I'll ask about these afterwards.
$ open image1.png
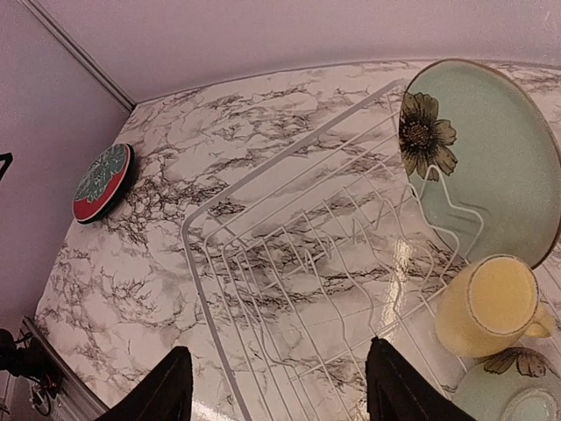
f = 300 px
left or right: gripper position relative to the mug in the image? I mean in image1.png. left
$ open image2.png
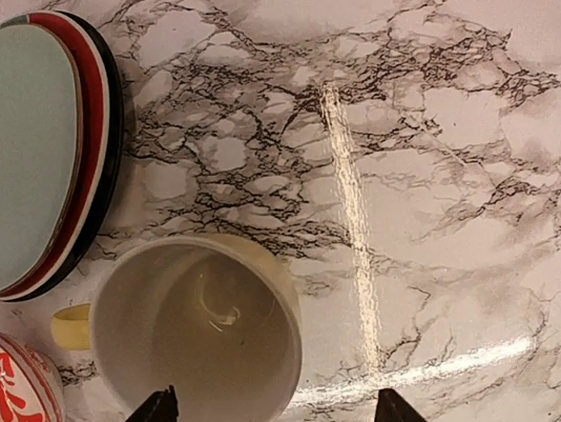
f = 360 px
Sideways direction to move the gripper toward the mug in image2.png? left
